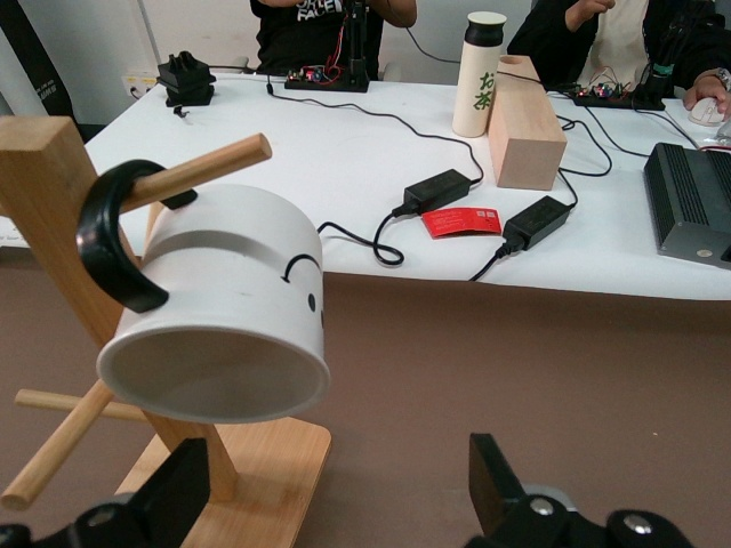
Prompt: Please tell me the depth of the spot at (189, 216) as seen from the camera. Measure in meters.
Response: 0.195 m.

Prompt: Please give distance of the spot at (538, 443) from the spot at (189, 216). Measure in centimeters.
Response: 38.5 cm.

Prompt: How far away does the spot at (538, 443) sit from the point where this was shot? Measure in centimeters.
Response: 42.6 cm.

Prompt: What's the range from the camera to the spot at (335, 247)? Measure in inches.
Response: 25.0 in.

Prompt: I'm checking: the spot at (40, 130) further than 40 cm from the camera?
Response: Nope.

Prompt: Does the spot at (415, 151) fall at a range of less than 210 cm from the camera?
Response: Yep.

